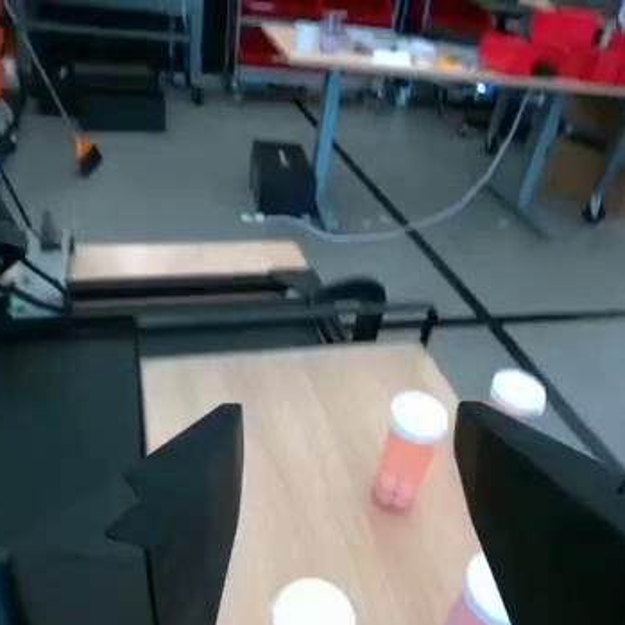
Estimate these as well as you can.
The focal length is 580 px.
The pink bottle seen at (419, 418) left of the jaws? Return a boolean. false
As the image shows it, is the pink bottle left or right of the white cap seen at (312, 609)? right
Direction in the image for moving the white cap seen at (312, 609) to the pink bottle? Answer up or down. up
